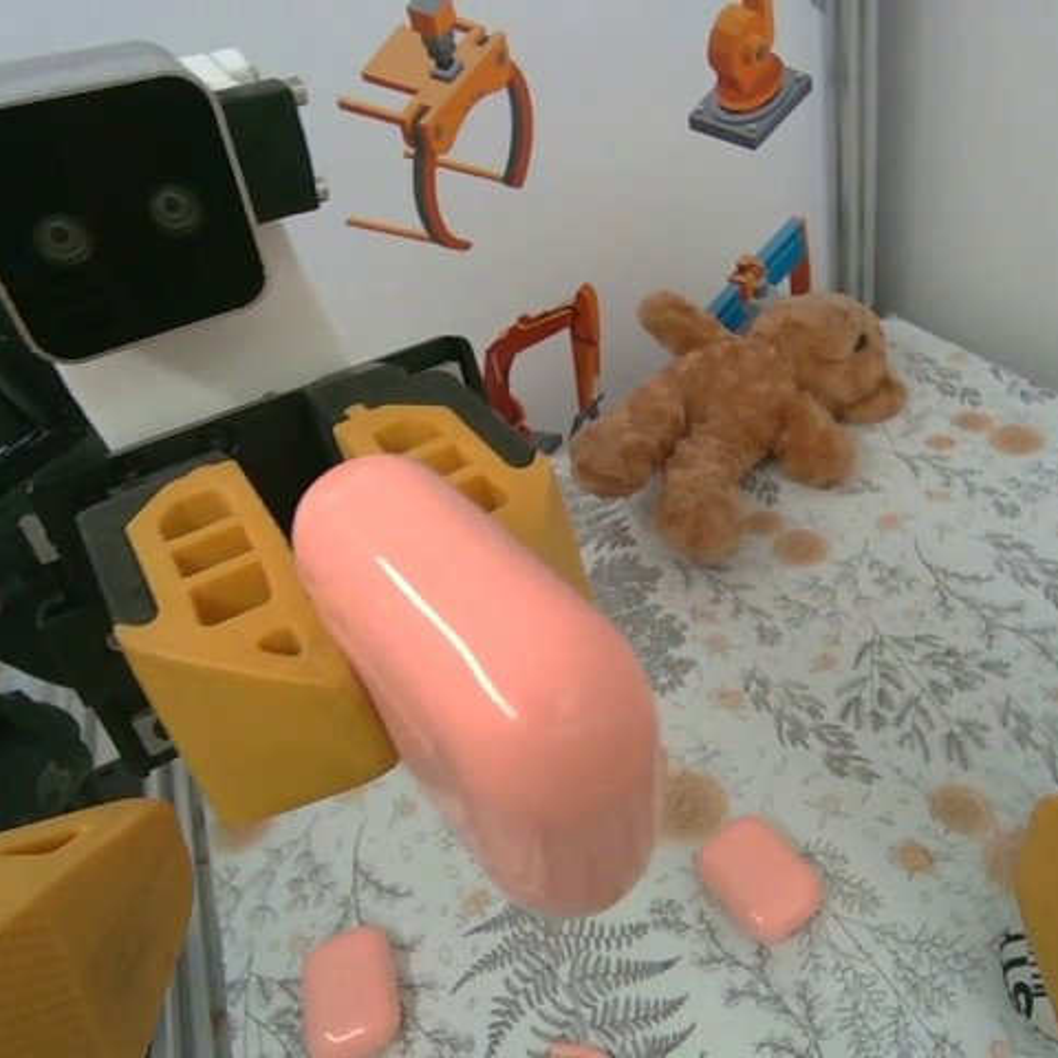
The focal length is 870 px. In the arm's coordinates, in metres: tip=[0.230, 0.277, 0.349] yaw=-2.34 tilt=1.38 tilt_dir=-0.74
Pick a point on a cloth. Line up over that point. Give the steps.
Cloth: pixel (902, 931)
Going straight down, the gripper lands at: (605, 843)
Error right in the image ≈ 0.086 m
Error up in the image ≈ 0.154 m (measured in the arm's xy plane; from this camera angle, the point appears below the landing spot)
Image right, in the arm's axes = (cos(yaw), sin(yaw)) = (cos(-2.34), sin(-2.34)) = (-0.696, -0.718)
Image up, in the arm's axes = (-sin(yaw), cos(yaw)) = (0.718, -0.696)
Move = error right · image right + error up · image up = 0.086 · (-0.696, -0.718) + 0.154 · (0.718, -0.696) = (0.051, -0.169) m
New position = tip + move = (0.230, 0.277) + (0.051, -0.169) = (0.281, 0.108) m
Distance to move = √(0.051² + (-0.169)²) = 0.177 m
Lined up to begin with (within 0.02 m)? 0.177 ≥ 0.02, so no
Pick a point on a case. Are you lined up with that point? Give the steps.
Case: pixel (481, 675)
Going straight down, the gripper lands at: (605, 843)
Error right in the image ≈ -0.009 m
Error up in the image ≈ 0.007 m
Image right, in the arm's axes = (cos(yaw), sin(yaw)) = (cos(-2.34), sin(-2.34)) = (-0.696, -0.718)
Image up, in the arm's axes = (-sin(yaw), cos(yaw)) = (0.718, -0.696)
Move = error right · image right + error up · image up = -0.009 · (-0.696, -0.718) + 0.007 · (0.718, -0.696) = (0.011, 0.002) m
New position = tip + move = (0.230, 0.277) + (0.011, 0.002) = (0.241, 0.279) m
Distance to move = √(0.011² + 0.002²) = 0.011 m
Lined up (within 0.02 m)? 0.011 < 0.02, so yes
